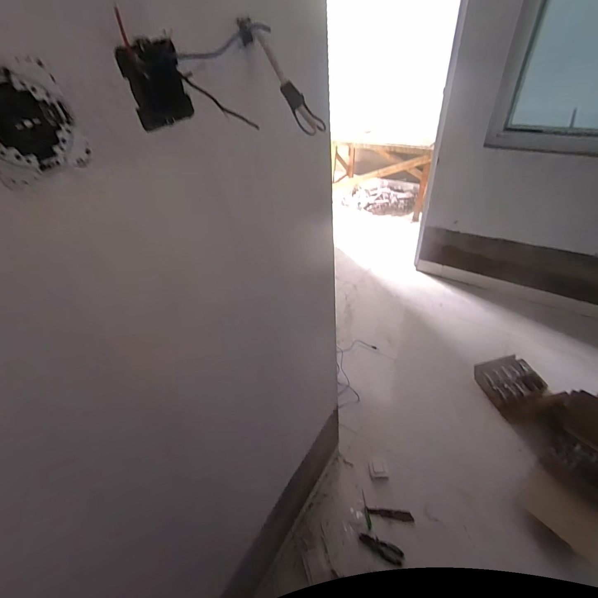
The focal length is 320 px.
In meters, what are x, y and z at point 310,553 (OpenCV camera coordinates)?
(0.044, 0.960, 1.202)

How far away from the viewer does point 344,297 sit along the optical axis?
217.5 cm

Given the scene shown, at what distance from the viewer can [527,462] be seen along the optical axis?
1.387m

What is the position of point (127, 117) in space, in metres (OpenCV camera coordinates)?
(-0.155, -0.164, 0.288)

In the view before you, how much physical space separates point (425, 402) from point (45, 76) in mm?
1738

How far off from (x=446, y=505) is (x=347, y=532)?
419 mm

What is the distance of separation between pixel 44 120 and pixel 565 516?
1.965m

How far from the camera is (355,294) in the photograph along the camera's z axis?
85.24 inches

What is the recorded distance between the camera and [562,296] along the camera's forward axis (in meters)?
1.868

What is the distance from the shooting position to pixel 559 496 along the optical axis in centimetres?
133.0

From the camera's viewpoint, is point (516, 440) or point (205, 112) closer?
point (205, 112)

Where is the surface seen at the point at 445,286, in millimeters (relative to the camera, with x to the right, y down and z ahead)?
(968, -80, 2098)

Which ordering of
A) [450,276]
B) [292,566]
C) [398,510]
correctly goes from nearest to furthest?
[292,566] < [398,510] < [450,276]

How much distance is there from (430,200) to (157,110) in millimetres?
1984

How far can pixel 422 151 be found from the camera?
2.373 metres

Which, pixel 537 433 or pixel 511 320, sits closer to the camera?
pixel 537 433

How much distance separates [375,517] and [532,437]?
2.591 feet

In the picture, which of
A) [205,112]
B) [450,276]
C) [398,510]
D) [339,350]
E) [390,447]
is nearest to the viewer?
[205,112]

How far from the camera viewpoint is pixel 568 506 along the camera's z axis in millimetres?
1318

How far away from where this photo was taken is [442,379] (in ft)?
5.414

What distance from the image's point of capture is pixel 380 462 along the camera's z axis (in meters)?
1.422

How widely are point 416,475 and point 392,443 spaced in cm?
15.4
